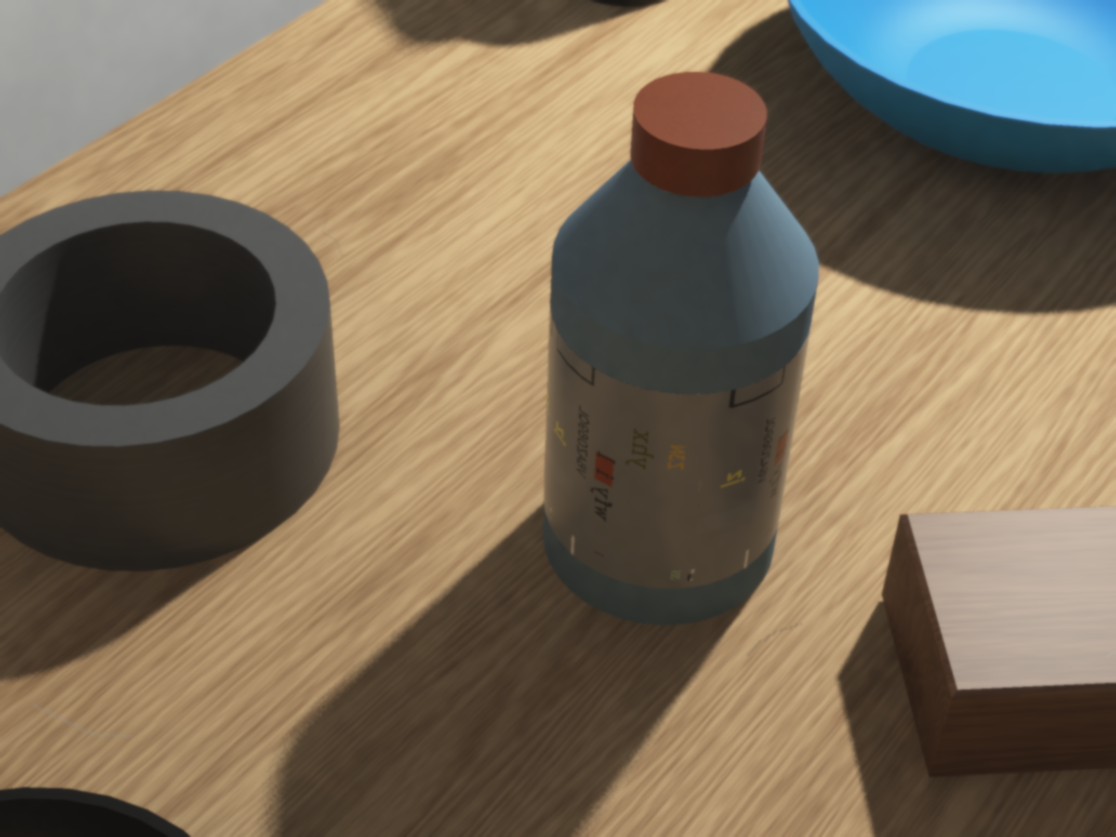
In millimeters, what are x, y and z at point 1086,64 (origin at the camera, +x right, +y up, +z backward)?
(194, 130, -680)

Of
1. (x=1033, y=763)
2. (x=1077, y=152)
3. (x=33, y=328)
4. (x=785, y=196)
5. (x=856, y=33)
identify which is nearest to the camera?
(x=1033, y=763)

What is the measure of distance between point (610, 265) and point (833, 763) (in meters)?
0.14

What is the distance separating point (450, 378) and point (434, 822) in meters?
0.16

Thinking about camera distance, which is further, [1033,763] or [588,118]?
[588,118]

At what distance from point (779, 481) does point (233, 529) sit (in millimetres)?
147

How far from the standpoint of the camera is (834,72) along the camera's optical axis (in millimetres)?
616

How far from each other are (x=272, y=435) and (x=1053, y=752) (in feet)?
0.70

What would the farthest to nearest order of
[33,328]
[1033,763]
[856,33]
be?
[856,33], [33,328], [1033,763]

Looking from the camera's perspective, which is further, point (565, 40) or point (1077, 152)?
point (565, 40)

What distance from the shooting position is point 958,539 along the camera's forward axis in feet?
1.54

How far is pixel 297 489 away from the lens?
20.13 inches

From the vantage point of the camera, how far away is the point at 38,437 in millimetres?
467

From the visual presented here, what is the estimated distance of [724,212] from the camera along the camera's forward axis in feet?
1.37

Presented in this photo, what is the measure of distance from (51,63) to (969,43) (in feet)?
2.03

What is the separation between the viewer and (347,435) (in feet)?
1.77

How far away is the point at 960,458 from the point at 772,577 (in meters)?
0.07

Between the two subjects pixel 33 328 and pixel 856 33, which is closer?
pixel 33 328

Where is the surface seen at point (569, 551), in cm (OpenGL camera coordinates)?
(0.3, -3.5, -48.9)

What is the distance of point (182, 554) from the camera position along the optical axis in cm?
49.8

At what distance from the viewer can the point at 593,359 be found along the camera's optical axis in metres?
0.44

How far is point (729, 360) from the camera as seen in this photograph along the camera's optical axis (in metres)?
0.43

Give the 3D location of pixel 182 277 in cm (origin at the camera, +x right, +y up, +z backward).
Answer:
(-11.0, 4.1, -54.4)
